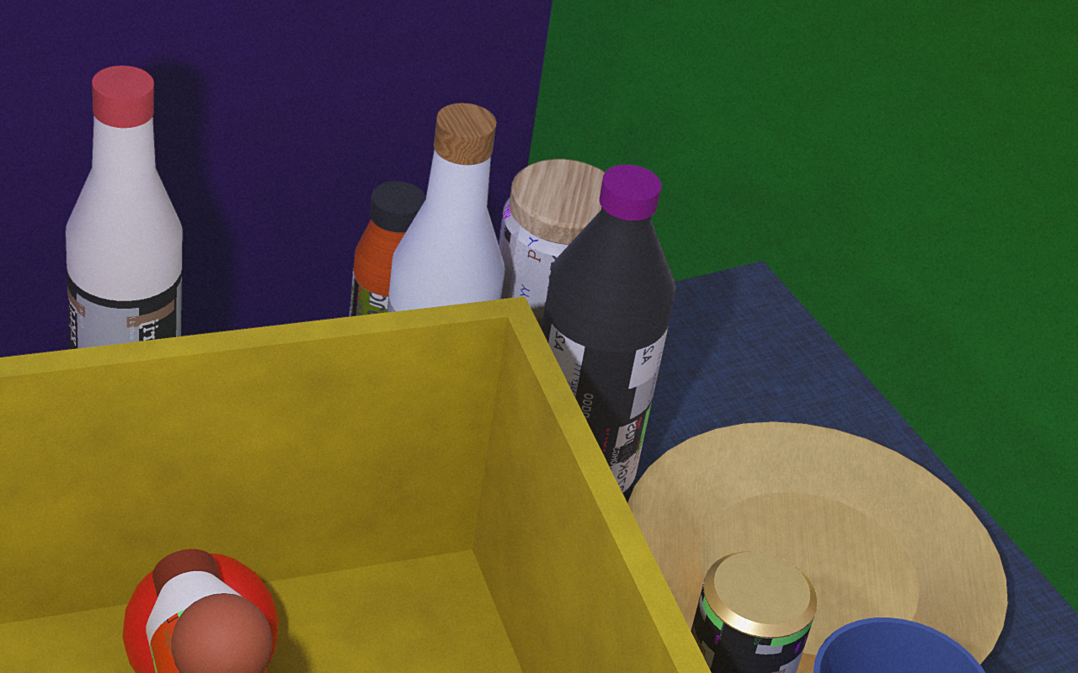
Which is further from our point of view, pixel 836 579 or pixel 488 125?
pixel 836 579

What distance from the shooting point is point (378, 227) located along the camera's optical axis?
1125 mm

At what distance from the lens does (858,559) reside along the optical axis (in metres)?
1.140

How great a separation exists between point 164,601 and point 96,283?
210 mm

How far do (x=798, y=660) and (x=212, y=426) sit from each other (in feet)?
0.991

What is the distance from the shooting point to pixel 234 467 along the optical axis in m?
1.007

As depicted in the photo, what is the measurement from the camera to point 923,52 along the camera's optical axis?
3.017 meters

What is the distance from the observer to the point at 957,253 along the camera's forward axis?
8.666ft

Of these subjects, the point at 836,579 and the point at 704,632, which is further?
the point at 836,579

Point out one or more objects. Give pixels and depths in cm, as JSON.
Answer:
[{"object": "bottle", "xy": [123, 225], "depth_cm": 103.4}]

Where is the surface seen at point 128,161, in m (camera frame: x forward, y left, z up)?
(1.017, 0.206, 0.088)

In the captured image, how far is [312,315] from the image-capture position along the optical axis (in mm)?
1649

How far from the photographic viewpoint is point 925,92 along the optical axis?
293.3cm

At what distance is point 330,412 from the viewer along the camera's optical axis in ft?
3.293

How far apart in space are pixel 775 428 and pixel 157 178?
393 millimetres

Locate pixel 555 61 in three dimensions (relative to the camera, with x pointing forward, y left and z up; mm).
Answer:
(2871, -23, 389)

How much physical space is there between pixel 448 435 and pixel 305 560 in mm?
106

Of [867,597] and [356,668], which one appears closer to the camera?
[356,668]
